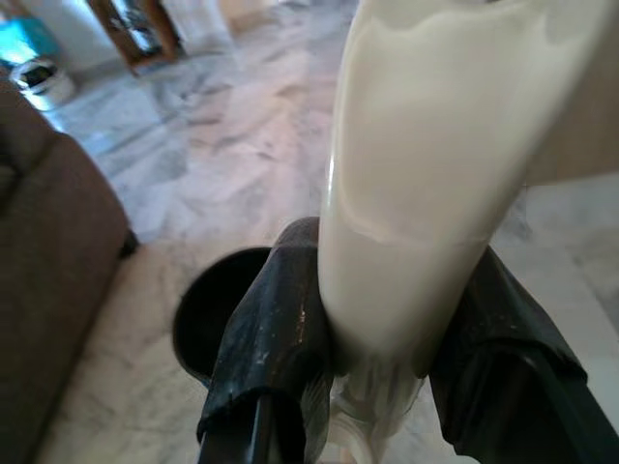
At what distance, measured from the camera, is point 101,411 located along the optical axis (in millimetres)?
1009

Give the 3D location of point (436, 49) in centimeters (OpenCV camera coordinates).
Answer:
(2.3, -3.3, 7.2)

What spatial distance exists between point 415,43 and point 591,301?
1025 mm

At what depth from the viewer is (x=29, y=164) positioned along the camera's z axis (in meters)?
0.98

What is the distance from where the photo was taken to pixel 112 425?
970mm

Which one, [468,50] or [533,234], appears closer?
[468,50]

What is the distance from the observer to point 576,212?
39.08 inches

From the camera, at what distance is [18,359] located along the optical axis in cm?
88.0

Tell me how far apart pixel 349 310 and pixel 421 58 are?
0.05m

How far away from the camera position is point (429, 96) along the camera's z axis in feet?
0.26

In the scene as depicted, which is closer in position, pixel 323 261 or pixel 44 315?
pixel 323 261

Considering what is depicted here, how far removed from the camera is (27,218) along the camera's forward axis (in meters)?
0.94

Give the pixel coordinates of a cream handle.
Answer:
(416,185)

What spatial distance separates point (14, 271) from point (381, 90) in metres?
1.07

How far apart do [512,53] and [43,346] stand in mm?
1148

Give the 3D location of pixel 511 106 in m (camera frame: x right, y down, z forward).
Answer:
(0.038, -0.023, 0.075)

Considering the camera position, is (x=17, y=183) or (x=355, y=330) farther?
(x=17, y=183)

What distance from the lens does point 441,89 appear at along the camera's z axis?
7.6 centimetres
